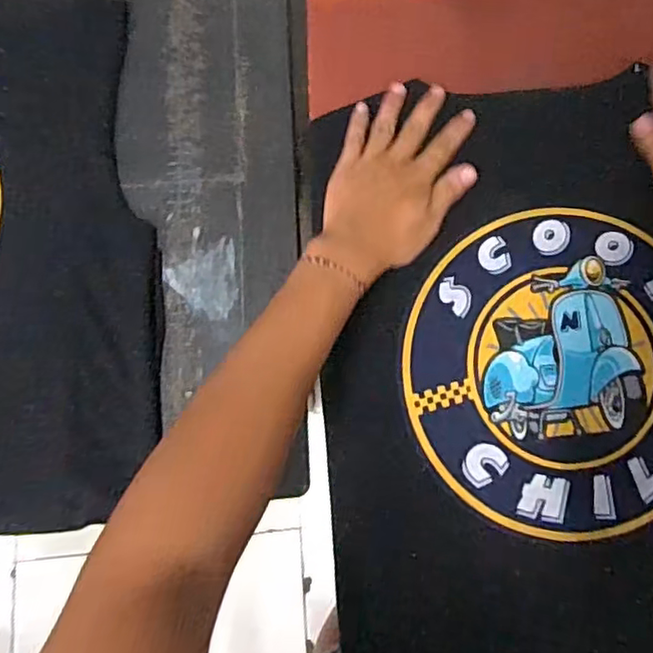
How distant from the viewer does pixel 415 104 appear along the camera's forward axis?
1.617 ft

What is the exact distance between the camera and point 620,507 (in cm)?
46.1

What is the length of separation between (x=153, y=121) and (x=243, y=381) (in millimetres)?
370

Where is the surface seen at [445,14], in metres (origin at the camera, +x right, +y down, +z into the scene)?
(0.113, -0.298, 0.520)

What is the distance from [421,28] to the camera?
522 millimetres

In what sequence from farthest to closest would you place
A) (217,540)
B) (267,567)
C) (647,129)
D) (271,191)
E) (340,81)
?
(267,567), (271,191), (340,81), (647,129), (217,540)

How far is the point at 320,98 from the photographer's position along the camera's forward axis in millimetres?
522

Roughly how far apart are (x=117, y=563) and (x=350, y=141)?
1.109ft

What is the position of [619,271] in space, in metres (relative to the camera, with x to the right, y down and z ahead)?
(0.249, -0.046, 0.468)

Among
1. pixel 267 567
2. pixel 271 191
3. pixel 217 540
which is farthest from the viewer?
pixel 267 567

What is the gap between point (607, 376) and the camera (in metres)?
0.466

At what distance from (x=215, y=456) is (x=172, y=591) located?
0.214 feet

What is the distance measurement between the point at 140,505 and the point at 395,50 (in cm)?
42.2

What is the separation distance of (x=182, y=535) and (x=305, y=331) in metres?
0.133

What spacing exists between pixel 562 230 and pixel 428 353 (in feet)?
0.508

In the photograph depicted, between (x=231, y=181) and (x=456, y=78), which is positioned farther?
(x=231, y=181)

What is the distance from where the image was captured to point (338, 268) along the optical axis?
42.9 centimetres

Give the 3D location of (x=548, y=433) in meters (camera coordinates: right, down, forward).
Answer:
(0.181, 0.084, 0.471)

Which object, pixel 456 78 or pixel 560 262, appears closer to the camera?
pixel 560 262

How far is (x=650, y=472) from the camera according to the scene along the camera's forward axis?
458mm

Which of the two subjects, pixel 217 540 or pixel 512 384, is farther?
pixel 512 384

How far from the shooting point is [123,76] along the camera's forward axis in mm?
632

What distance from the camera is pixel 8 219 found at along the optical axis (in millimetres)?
645
